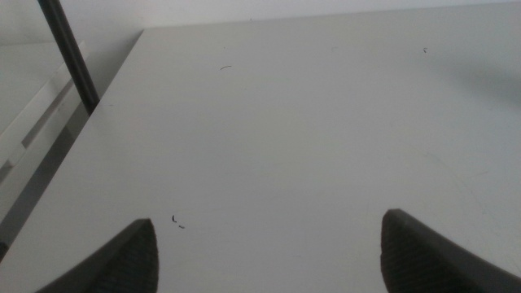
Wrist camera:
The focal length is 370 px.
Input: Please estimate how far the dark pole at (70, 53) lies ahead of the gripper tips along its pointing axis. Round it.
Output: around 32 centimeters
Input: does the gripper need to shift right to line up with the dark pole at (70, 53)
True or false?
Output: false
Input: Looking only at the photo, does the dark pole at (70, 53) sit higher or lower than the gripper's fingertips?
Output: higher
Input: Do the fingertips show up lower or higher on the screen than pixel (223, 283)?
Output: higher
